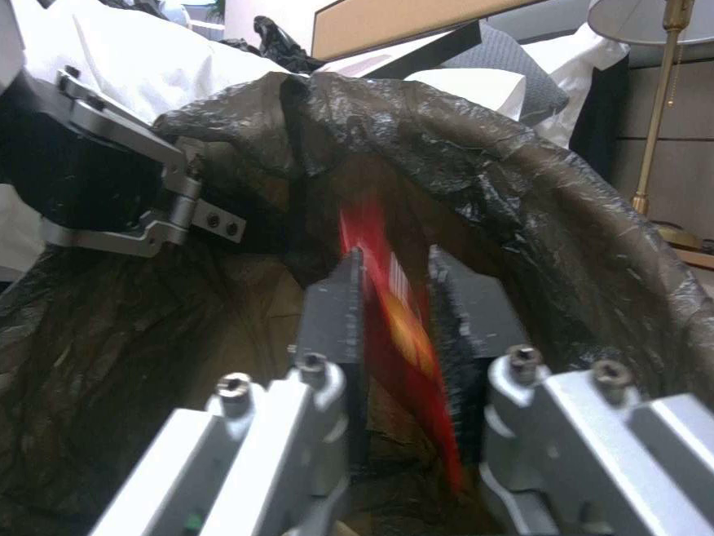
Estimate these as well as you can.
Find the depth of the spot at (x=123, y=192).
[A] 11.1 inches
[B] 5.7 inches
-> B
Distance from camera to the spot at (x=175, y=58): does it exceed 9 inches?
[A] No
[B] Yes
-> B
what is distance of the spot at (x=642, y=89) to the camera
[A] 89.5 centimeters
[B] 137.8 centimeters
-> A
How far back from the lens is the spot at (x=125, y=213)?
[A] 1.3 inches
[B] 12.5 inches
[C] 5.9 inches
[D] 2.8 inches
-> C
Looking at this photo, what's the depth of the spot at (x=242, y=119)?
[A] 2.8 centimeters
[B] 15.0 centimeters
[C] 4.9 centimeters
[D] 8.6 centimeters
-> B
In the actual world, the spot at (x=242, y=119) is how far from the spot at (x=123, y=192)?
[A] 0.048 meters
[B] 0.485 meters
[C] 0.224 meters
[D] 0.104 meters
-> A
